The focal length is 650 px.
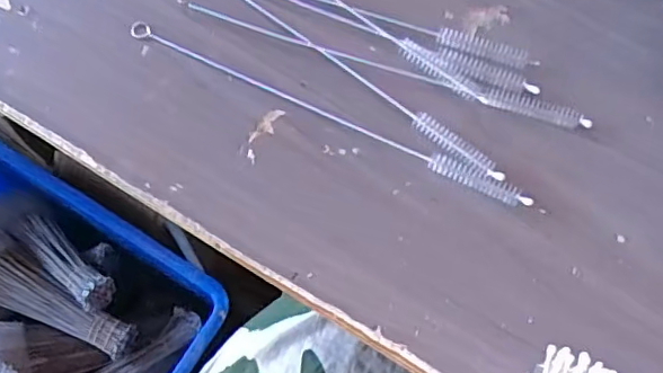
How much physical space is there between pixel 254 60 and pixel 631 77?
21.0 centimetres

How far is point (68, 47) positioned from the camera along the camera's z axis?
0.353m

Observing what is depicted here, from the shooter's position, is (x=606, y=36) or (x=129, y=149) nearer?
(x=129, y=149)

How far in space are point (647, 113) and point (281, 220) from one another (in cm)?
20.8

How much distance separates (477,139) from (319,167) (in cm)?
8.6

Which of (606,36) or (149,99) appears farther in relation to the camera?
(606,36)

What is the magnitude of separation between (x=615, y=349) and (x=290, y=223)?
0.175 meters

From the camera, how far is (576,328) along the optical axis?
333 millimetres

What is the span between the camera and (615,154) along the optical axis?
365mm

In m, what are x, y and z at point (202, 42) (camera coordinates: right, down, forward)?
(-0.073, -0.081, 0.366)

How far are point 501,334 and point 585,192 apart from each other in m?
0.091

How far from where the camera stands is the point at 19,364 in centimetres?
70.8

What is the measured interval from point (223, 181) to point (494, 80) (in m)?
0.157

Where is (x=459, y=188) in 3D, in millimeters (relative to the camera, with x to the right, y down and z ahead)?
(67, 2, 349)

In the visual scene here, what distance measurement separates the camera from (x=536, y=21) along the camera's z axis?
1.267 ft

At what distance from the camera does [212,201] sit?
13.26 inches

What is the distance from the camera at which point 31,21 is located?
356mm

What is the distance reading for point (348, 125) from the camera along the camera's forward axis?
35.7 centimetres

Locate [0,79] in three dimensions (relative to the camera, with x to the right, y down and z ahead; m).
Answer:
(-0.181, -0.059, 0.343)

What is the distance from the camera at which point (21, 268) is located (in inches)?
29.40
